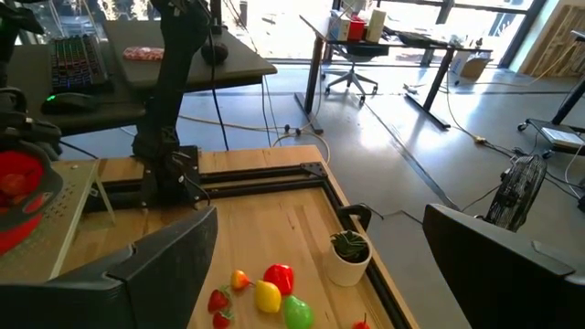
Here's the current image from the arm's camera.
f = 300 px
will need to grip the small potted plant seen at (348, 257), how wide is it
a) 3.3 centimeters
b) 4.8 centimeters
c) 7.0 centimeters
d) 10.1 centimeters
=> c
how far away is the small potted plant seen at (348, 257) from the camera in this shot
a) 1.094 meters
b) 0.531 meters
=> b
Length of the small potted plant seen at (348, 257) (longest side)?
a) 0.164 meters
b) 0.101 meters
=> b
